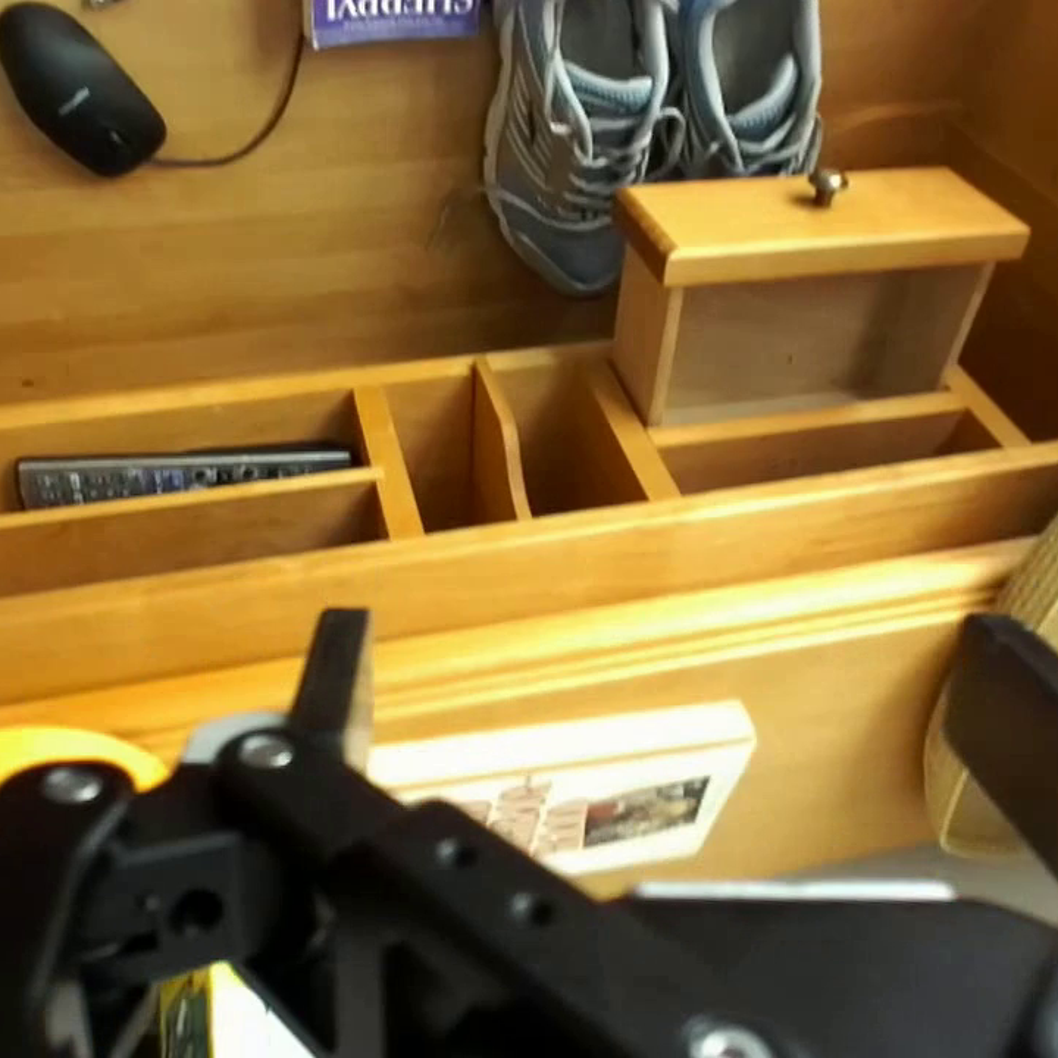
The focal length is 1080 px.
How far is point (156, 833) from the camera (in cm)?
11.0
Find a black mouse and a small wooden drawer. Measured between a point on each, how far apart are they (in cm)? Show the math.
Black mouse: at (78, 88), depth ≈ 60.0 cm
Small wooden drawer: at (813, 227), depth ≈ 56.8 cm
Gap in the image plane ≈ 40.7 cm
Depth gap = 60.0 - 56.8 = 3.2 cm
Distance = √(gap in the image plane² + depth gap²) = √(40.7² + 3.2²) = 40.8 cm
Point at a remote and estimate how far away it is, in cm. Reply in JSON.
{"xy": [181, 473], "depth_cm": 61.2}
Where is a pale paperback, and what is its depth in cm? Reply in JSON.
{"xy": [666, 766], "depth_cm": 46.5}
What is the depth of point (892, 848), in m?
0.623
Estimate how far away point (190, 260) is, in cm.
71.8
